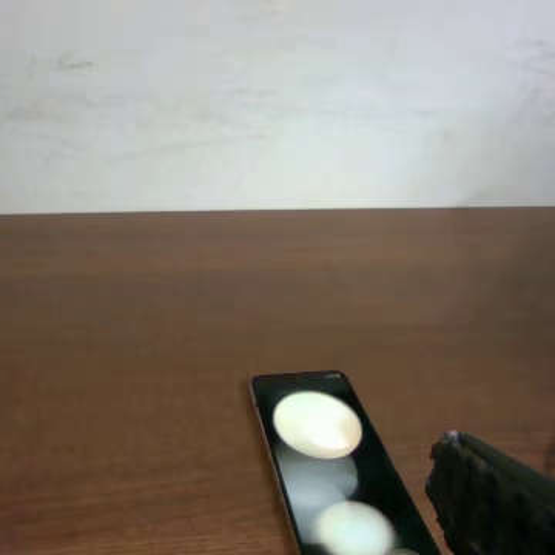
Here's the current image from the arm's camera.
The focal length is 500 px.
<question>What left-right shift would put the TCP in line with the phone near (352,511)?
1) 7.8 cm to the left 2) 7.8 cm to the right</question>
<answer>2</answer>
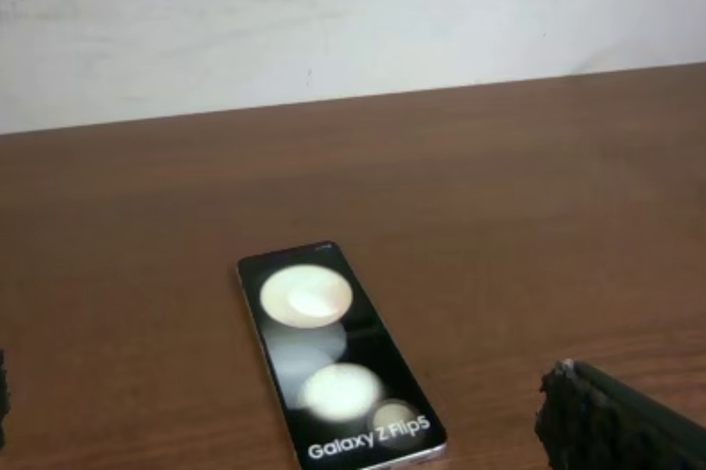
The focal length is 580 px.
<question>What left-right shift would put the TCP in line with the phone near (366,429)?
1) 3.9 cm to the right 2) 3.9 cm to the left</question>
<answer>1</answer>
